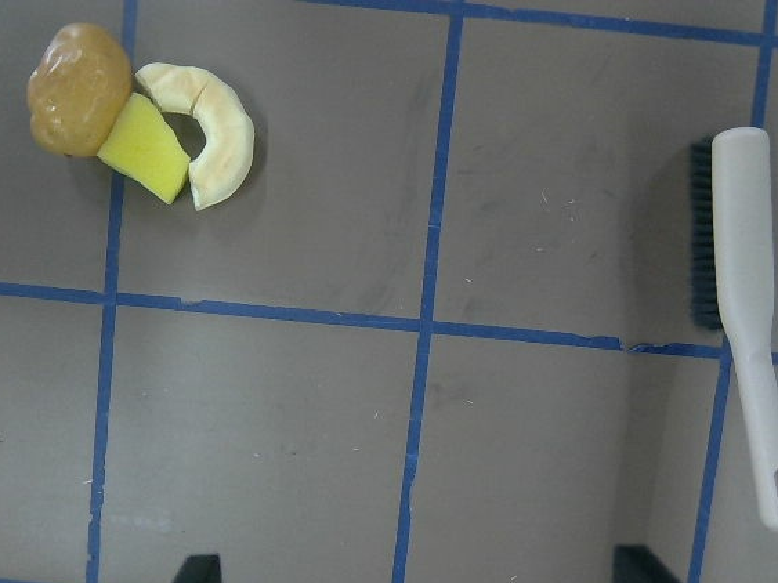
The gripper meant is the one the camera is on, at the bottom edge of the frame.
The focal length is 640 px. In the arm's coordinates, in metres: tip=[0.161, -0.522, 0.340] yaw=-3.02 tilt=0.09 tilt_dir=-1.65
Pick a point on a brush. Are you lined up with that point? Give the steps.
Brush: pixel (748, 317)
Going straight down, the gripper lands at: (377, 400)
Error right in the picture ≈ 0.254 m
Error up in the picture ≈ 0.058 m
Picture right, in the arm's axes = (cos(yaw), sin(yaw)) = (cos(-3.02), sin(-3.02)) = (-0.993, -0.121)
Picture up, in the arm's axes = (-sin(yaw), cos(yaw)) = (0.121, -0.993)
Move = error right * picture right + error up * picture up = 0.254 * (-0.993, -0.121) + 0.058 * (0.121, -0.993) = (-0.245, -0.088) m
Target = tip + move = (0.161, -0.522) + (-0.245, -0.088) = (-0.084, -0.610) m
Distance to move = sqrt((-0.245)^2 + (-0.088)^2) = 0.260 m
Lined up (within 0.02 m)? 0.260 >= 0.02, so no
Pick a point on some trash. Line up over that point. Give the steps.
Trash: pixel (140, 131)
Going straight down, the gripper lands at: (377, 400)
Error right in the picture ≈ -0.165 m
Error up in the picture ≈ 0.200 m
Picture right, in the arm's axes = (cos(yaw), sin(yaw)) = (cos(-3.02), sin(-3.02)) = (-0.993, -0.121)
Picture up, in the arm's axes = (-sin(yaw), cos(yaw)) = (0.121, -0.993)
Move = error right * picture right + error up * picture up = -0.165 * (-0.993, -0.121) + 0.200 * (0.121, -0.993) = (0.188, -0.179) m
Target = tip + move = (0.161, -0.522) + (0.188, -0.179) = (0.349, -0.701) m
Distance to move = sqrt(0.188^2 + (-0.179)^2) = 0.260 m
Lined up to begin with (within 0.02 m)? 0.260 >= 0.02, so no
